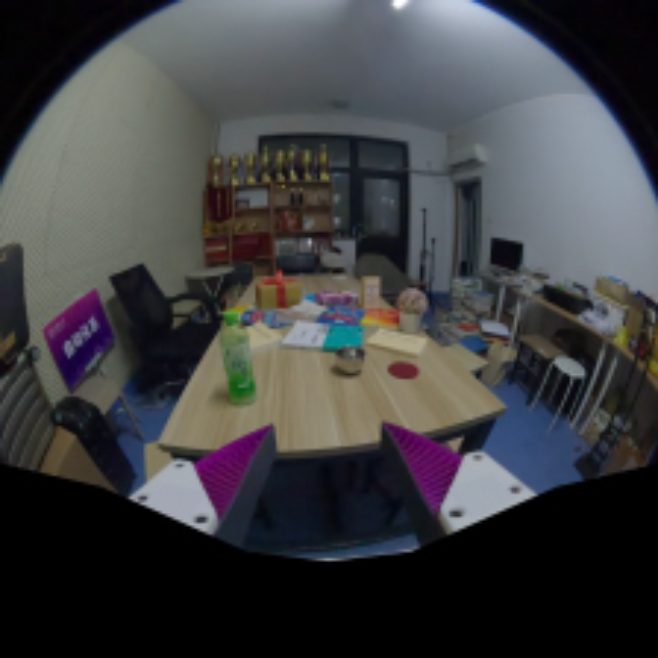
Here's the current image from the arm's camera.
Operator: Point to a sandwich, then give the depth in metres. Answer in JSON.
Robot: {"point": null, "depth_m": null}
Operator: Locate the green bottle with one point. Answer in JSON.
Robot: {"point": [236, 359]}
